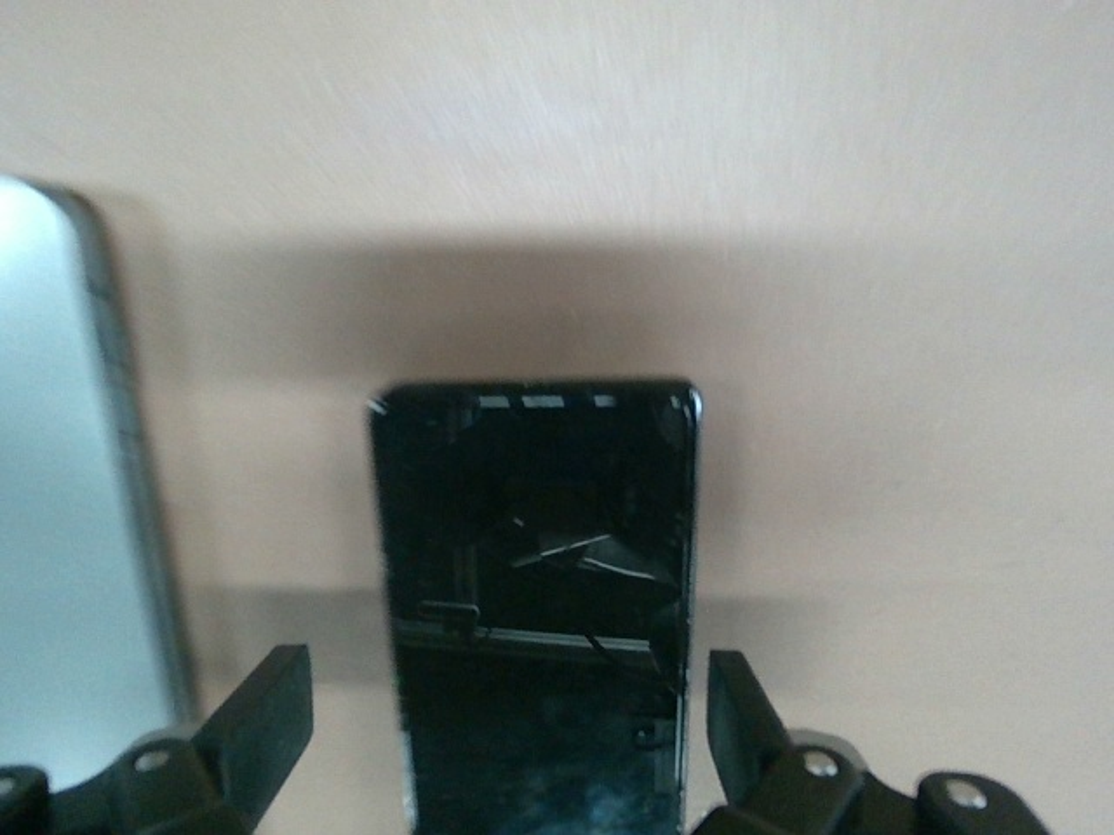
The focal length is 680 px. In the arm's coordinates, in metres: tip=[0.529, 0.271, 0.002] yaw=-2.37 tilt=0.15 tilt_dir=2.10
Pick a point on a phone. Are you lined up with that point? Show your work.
Phone: pixel (531, 574)
Where the gripper would land: (517, 665)
Offset right in the picture ~ 0.005 m
Offset up in the picture ~ 0.029 m
Picture right, in the arm's axes = (cos(yaw), sin(yaw)) = (cos(-2.37), sin(-2.37)) = (-0.717, -0.697)
Picture up, in the arm's axes = (-sin(yaw), cos(yaw)) = (0.697, -0.717)
Move = offset right * picture right + offset up * picture up = 0.005 * (-0.717, -0.697) + 0.029 * (0.697, -0.717) = (0.017, -0.024) m
Goal = tip + move = (0.529, 0.271) + (0.017, -0.024) = (0.546, 0.247) m
Distance to move = sqrt(0.017**2 + (-0.024)**2) = 0.029 m
Lined up (within 0.02 m)? 0.029 >= 0.02, so no
